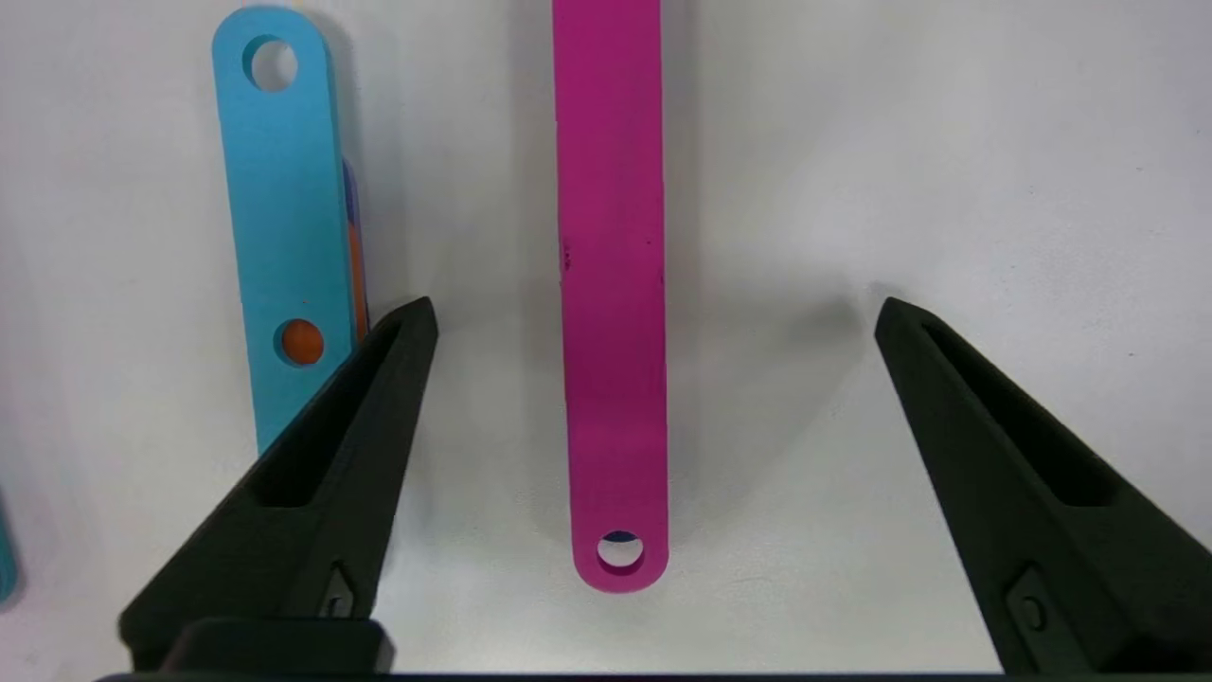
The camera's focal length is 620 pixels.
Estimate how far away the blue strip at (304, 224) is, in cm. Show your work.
Real span ≈ 2.1 cm
Edges: (233, 233), (348, 219)
Apparent span = √((348 − 233)² + (233 − 219)²) = 116 px
Distance from the camera = focal length × real span ÷ apparent span = 620 × 2.1 ÷ 116 = 11.2 cm
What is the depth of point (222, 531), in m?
0.07
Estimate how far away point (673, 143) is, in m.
0.12
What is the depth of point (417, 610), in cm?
13.7
